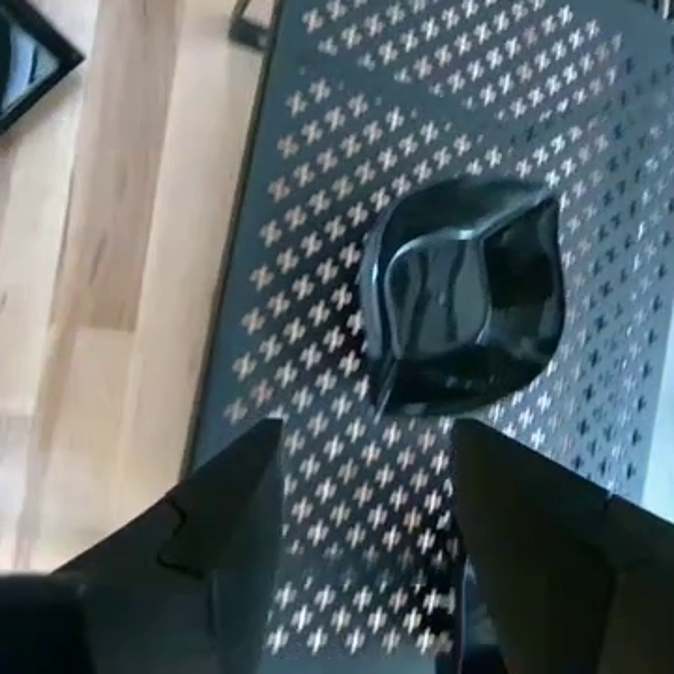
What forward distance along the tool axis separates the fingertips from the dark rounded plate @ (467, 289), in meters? 0.13 m
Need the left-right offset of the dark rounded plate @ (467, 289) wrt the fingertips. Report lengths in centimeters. right by 5 cm
